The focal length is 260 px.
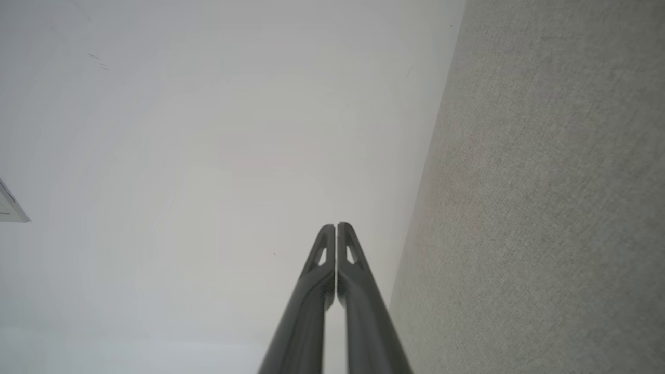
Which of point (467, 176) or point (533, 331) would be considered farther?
point (467, 176)

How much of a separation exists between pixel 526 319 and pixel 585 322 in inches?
1.77

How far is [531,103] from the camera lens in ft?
0.585

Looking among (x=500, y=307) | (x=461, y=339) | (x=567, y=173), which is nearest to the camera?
(x=567, y=173)

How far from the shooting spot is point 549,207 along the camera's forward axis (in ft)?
0.526

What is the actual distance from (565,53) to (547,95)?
0.084ft

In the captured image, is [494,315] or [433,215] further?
[433,215]

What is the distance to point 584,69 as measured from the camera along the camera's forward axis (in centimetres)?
13.9

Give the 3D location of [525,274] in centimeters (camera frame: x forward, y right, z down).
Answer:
(17.8, 13.6, 6.1)

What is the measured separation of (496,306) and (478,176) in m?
0.112

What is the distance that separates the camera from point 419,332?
1.250 ft

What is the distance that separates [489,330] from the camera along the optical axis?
8.46 inches

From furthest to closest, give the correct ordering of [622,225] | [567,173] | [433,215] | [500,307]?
[433,215]
[500,307]
[567,173]
[622,225]

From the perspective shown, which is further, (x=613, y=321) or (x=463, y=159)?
(x=463, y=159)

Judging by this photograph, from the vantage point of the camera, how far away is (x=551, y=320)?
0.513 feet

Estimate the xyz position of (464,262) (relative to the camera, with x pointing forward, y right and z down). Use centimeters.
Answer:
(25.8, 13.3, 7.6)

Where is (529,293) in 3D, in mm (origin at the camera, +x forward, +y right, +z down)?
(175, 136, 73)

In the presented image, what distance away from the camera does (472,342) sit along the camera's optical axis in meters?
0.239

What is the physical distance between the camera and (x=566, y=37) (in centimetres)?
15.1

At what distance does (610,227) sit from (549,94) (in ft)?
0.293

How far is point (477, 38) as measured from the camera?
0.863ft

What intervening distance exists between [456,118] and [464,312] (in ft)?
0.690
